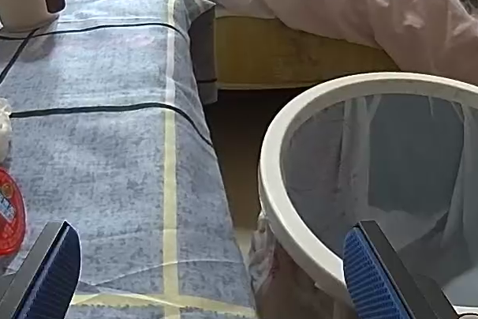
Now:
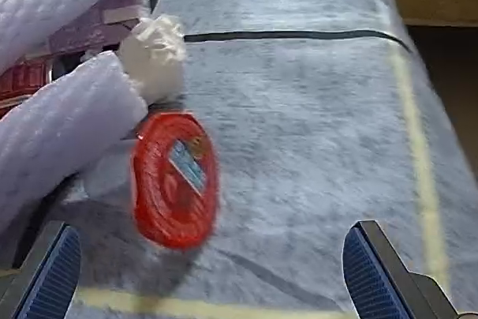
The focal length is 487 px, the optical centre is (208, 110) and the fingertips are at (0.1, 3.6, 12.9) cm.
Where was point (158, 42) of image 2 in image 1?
out of view
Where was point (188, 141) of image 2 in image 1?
[1, 186]
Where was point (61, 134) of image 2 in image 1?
out of view
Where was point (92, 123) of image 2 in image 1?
out of view
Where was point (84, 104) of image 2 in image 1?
out of view
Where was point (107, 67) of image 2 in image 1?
out of view
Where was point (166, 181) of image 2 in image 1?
out of view
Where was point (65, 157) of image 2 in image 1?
out of view
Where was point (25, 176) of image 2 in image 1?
out of view
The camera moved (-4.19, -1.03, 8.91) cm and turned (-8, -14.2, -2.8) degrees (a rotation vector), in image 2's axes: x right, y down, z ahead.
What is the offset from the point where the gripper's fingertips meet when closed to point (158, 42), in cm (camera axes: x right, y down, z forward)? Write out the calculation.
In image 1: out of view, so can't triangulate
Depth ≈ 21.8 cm
Right of the camera = (x - centre x) * depth / focal length = (158 - 208) * 21.8 / 487 = -2.2 cm
Down from the camera = (y - centre y) * depth / focal length = (42 - 110) * 21.8 / 487 = -3.0 cm
From the fingertips = (right, down, depth) - fingertips = (-2.2, -3.0, 21.8) - (0.1, 3.6, 12.9) = (-2.3, -6.6, 8.9) cm
Between the fingers? no
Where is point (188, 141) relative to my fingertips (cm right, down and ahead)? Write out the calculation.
In image 1: (1, 186)
Lens distortion: too large to triangulate
Depth ≈ 17.3 cm
Right of the camera = (x - centre x) * depth / focal length = (188 - 208) * 17.3 / 487 = -0.7 cm
Down from the camera = (y - centre y) * depth / focal length = (141 - 110) * 17.3 / 487 = 1.1 cm
From the fingertips = (right, down, depth) - fingertips = (-0.7, 1.1, 17.3) - (0.1, 3.6, 12.9) = (-0.8, -2.5, 4.4) cm
Between the fingers? no
